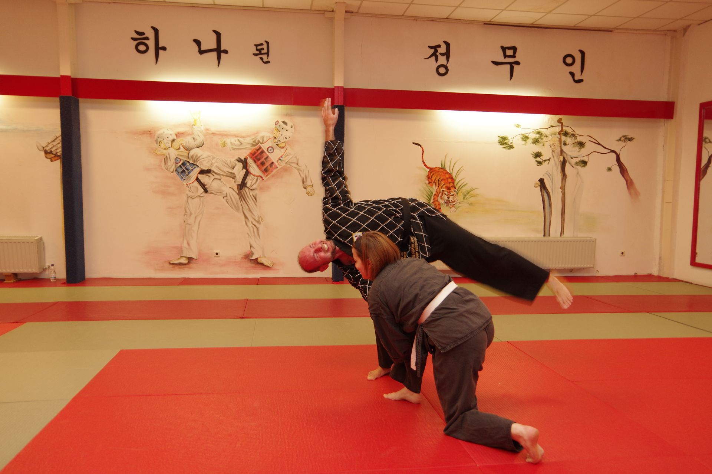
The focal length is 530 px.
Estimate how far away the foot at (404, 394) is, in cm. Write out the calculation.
Endpoints: (383, 395), (420, 400)
Actual size ≈ 22.1 cm
Size in pixels = √((420 − 383)² + (400 − 395)²) = 37 px
Distance = focal length × actual size / size in pixels = 530 × 22.1 / 37 = 316.6 cm
